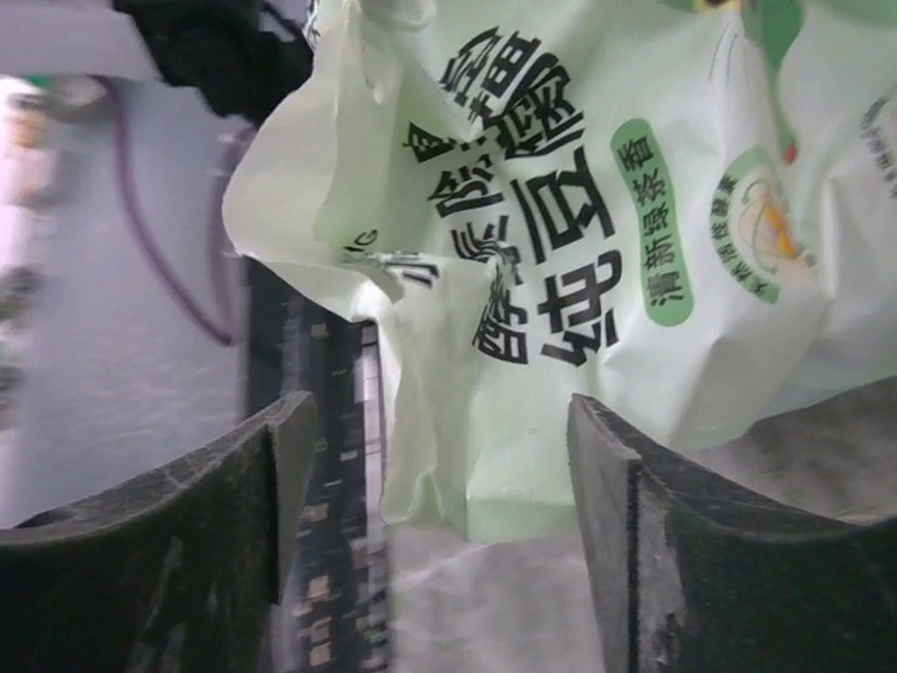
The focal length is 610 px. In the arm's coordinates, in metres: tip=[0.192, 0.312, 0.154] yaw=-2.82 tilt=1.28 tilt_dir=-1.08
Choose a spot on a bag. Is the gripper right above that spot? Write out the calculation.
Bag: pixel (676, 209)
Spot straight below the gripper: (485, 426)
Error right in the picture ≈ 0.058 m
Error up in the picture ≈ 0.045 m
Picture right, in the arm's axes = (cos(yaw), sin(yaw)) = (cos(-2.82), sin(-2.82)) = (-0.949, -0.316)
Picture up, in the arm's axes = (-sin(yaw), cos(yaw)) = (0.316, -0.949)
Move = error right × picture right + error up × picture up = 0.058 × (-0.949, -0.316) + 0.045 × (0.316, -0.949) = (-0.041, -0.061) m
Target = tip + move = (0.192, 0.312) + (-0.041, -0.061) = (0.151, 0.251) m
Distance to move = √((-0.041)² + (-0.061)²) = 0.073 m
Lined up (within 0.02 m)? 0.073 ≥ 0.02, so no
